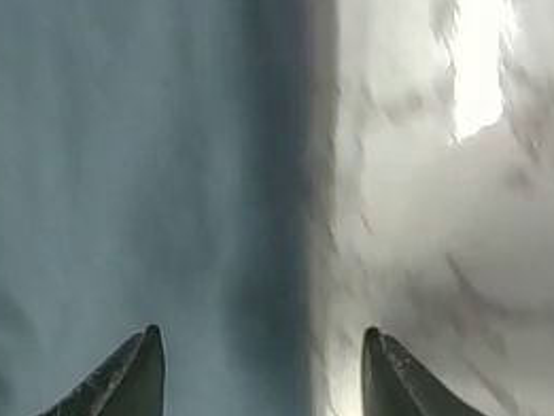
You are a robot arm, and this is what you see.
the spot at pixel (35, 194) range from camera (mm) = 192
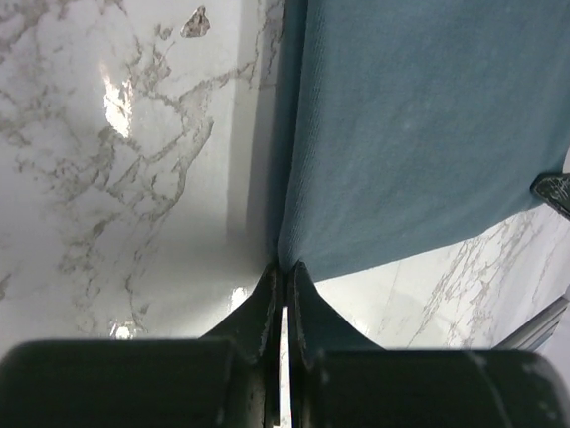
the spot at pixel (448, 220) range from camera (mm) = 217
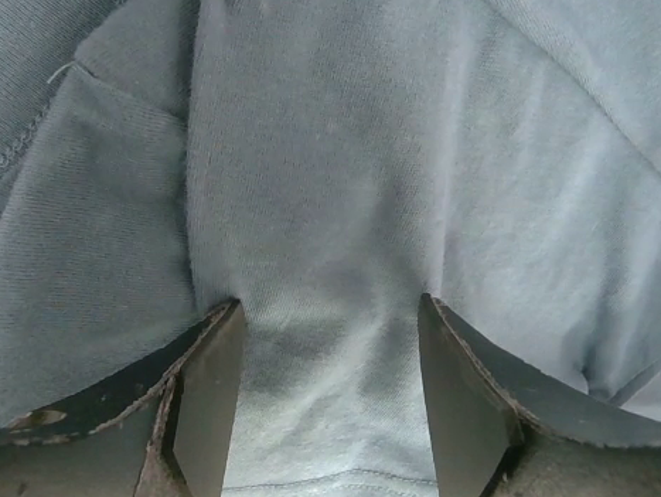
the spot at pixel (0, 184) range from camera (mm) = 116
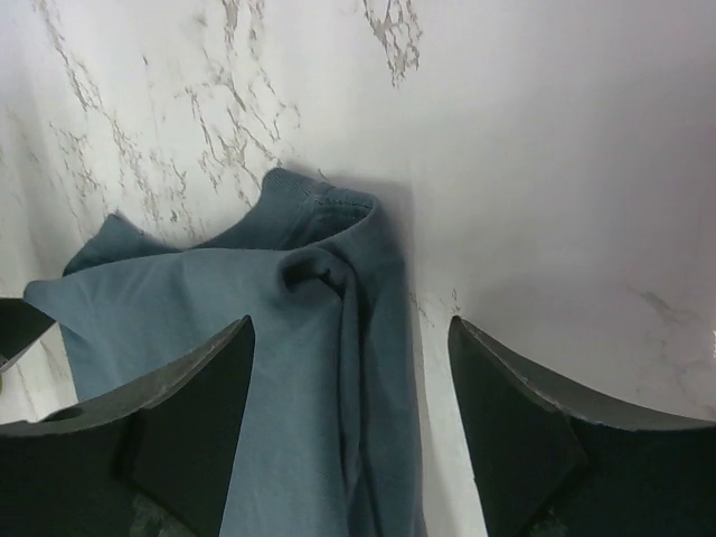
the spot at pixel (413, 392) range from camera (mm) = 170
